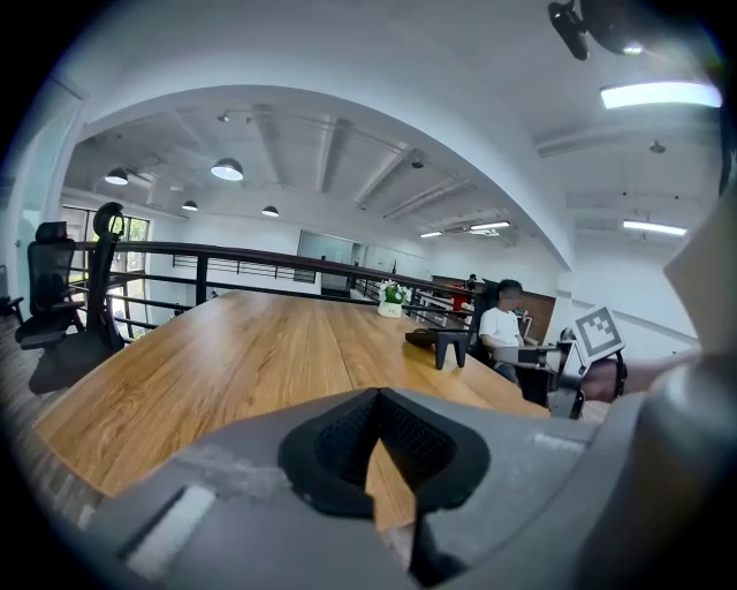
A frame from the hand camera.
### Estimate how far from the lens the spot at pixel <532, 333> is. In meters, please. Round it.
About 3.5 metres

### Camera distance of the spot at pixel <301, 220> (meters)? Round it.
About 5.1 metres

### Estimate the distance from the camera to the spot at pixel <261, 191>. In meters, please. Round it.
About 4.4 metres

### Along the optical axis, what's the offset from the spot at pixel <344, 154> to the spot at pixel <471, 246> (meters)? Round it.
About 1.6 metres

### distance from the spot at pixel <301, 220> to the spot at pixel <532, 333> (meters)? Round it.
About 7.5 metres

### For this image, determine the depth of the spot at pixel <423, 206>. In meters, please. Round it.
About 4.5 metres

